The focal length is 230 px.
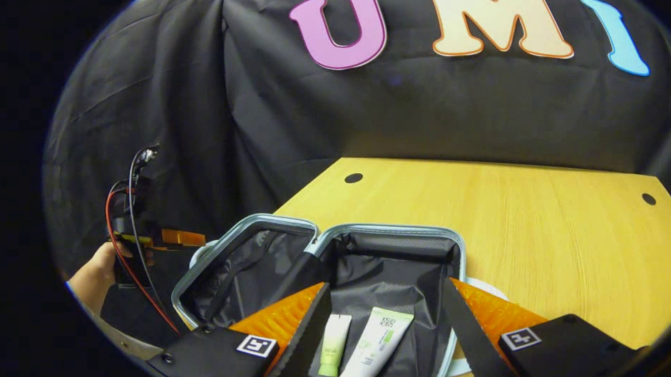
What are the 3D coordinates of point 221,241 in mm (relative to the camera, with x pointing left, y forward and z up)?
(228, 399, -113)

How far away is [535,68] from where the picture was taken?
0.981 ft

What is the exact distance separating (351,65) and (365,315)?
24.69 inches

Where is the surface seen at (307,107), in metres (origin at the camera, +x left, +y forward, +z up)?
(0.098, 0.688, 0.290)

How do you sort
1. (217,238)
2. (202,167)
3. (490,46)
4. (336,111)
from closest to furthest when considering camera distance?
(490,46) → (336,111) → (202,167) → (217,238)

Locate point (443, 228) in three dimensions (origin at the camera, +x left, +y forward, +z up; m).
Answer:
(-0.144, 0.279, -0.062)

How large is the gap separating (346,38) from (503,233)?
633mm

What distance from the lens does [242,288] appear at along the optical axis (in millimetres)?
341

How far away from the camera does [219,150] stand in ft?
2.633

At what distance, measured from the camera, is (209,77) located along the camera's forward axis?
27.63 inches

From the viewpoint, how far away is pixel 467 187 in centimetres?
44.4

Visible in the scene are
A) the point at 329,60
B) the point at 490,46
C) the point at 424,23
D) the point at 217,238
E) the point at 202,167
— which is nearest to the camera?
the point at 490,46

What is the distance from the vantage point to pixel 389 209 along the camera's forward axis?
48.6 cm

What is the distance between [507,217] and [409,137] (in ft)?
1.183

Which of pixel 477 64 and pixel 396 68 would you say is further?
pixel 396 68

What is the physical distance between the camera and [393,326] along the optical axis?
0.240 metres

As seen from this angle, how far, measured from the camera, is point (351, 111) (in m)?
0.621

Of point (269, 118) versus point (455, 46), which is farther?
point (269, 118)

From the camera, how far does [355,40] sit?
0.481 meters

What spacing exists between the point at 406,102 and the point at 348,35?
10.59 inches

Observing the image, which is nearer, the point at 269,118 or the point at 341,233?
the point at 341,233

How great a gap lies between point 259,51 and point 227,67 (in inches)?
7.84

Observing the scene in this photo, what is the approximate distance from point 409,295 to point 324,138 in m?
0.595
